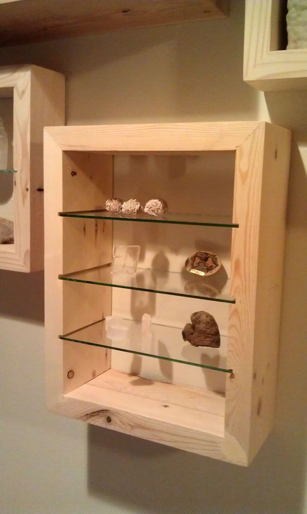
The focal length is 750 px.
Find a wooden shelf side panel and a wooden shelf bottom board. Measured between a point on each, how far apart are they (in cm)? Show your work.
Wooden shelf side panel: at (255, 287), depth ≈ 95.6 cm
Wooden shelf bottom board: at (150, 409), depth ≈ 105.6 cm
Offset in the image plane ≈ 22.1 cm
Depth offset = 105.6 - 95.6 = 10.0 cm
Distance = √(offset in the image plane² + depth offset²) = √(22.1² + 10.0²) = 24.3 cm
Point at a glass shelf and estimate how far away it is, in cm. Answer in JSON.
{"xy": [164, 218], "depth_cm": 105.5}
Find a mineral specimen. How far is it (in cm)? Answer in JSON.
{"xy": [202, 331], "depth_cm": 105.4}
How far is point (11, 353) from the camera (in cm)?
135.6
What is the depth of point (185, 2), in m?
1.035
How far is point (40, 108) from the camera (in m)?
1.163
